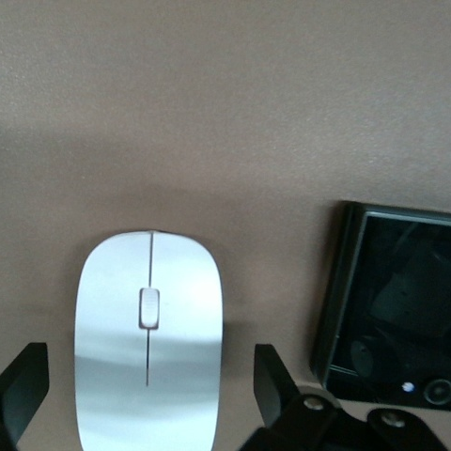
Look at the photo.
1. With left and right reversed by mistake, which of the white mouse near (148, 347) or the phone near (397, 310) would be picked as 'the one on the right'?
the white mouse
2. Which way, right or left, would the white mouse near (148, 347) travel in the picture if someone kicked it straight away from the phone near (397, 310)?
left
